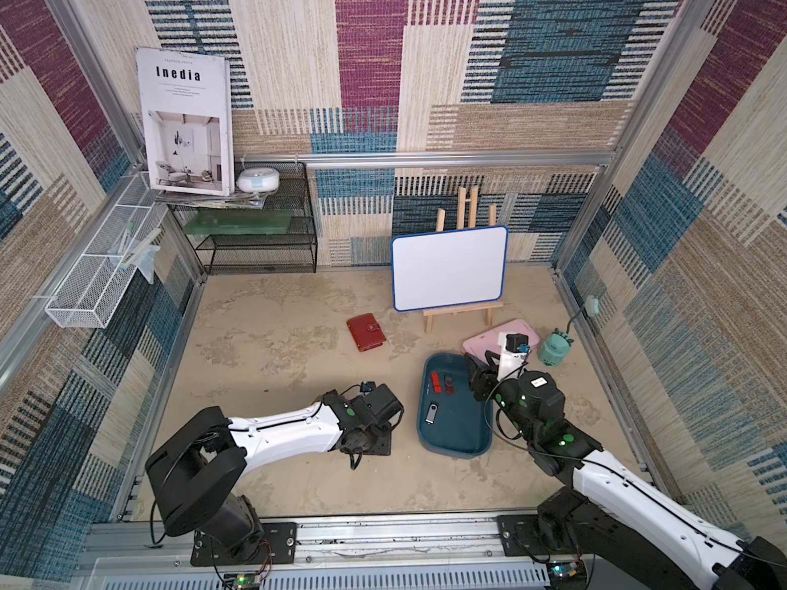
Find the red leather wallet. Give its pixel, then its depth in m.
(368, 336), 1.058 m
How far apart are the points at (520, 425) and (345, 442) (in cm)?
30.2
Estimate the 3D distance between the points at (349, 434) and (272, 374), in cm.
45.1
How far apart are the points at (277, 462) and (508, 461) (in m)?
0.571
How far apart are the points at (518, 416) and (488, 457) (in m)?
0.253
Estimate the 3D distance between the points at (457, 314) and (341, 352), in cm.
33.6
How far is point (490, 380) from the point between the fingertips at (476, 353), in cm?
10.7
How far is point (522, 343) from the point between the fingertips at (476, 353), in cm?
14.3
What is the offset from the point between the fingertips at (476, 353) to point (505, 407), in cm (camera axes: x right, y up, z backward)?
1.7, -8.1, 12.5
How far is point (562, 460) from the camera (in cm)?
57.5
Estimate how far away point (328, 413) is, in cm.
59.4
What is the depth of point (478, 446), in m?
0.863
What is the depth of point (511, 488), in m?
0.815
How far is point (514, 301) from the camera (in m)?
1.146
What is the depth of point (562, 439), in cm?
60.1
